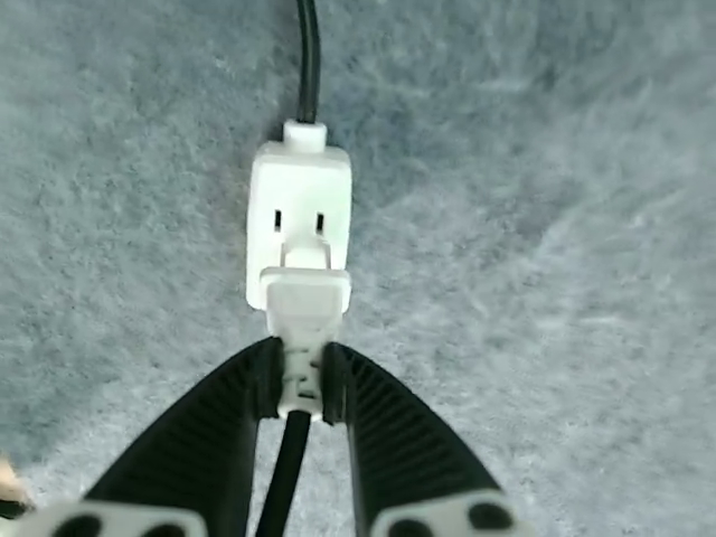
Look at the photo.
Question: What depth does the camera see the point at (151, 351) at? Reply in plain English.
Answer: Seen from the camera, the point at (151, 351) lies at a depth of 20.0 cm.

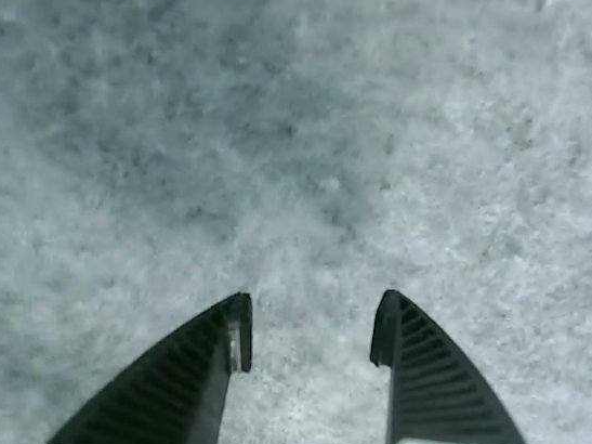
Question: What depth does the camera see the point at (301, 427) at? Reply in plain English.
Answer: Seen from the camera, the point at (301, 427) lies at a depth of 16.4 cm.

